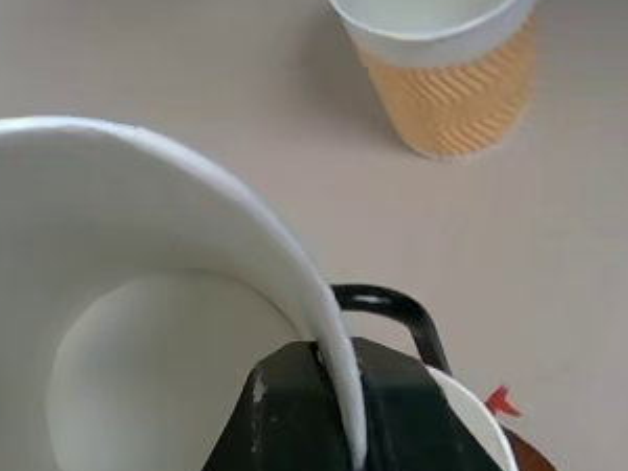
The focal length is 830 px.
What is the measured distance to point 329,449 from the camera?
6.7 cm

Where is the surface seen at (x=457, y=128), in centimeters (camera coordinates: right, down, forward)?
(5.5, -4.1, 33.3)

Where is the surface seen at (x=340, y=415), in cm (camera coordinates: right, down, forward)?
(0.2, 1.6, 7.1)

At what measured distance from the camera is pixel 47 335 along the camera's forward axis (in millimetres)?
130

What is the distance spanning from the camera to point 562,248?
0.319 metres

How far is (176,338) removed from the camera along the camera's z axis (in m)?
0.133

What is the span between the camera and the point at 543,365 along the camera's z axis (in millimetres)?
299

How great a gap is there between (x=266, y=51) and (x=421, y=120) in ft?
0.320

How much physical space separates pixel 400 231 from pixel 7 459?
0.229m

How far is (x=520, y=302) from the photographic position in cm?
31.2

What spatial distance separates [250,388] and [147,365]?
0.065 metres

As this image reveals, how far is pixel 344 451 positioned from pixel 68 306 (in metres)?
0.075

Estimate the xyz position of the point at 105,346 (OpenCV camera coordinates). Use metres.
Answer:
(-0.035, 0.018, 0.134)

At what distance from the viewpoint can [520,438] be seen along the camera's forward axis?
0.932 ft

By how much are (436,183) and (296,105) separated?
0.075 metres

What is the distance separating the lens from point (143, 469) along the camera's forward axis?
136 mm

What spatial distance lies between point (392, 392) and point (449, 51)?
0.762 feet

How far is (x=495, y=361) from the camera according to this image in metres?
0.304
